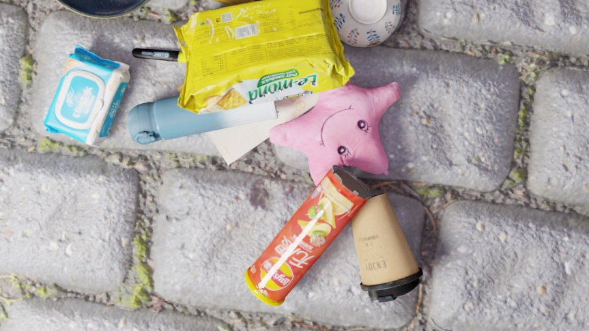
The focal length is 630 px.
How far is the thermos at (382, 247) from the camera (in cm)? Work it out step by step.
Edges: (366, 201), (407, 293)
Actual span across the line of sight ≈ 14.7 cm
Apparent span = √((407 - 366)² + (293 - 201)²) = 101 px
Depth = focal length × actual span / apparent span = 630 × 14.7 / 101 = 91.7 cm
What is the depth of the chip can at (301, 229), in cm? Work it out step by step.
Edges: (355, 176), (255, 296)
Actual span across the line of sight ≈ 22.4 cm
Apparent span = √((355 - 255)² + (296 - 176)²) = 156 px
Depth = focal length × actual span / apparent span = 630 × 22.4 / 156 = 90.5 cm
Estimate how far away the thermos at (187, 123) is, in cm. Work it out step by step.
Edges: (128, 131), (274, 102)
Actual span across the line of sight ≈ 22.0 cm
Apparent span = √((274 - 128)² + (131 - 102)²) = 149 px
Depth = focal length × actual span / apparent span = 630 × 22.0 / 149 = 93.0 cm
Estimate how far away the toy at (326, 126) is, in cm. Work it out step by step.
Edges: (269, 140), (398, 85)
Actual span across the line of sight ≈ 20.6 cm
Apparent span = √((398 - 269)² + (140 - 85)²) = 140 px
Depth = focal length × actual span / apparent span = 630 × 20.6 / 140 = 92.7 cm
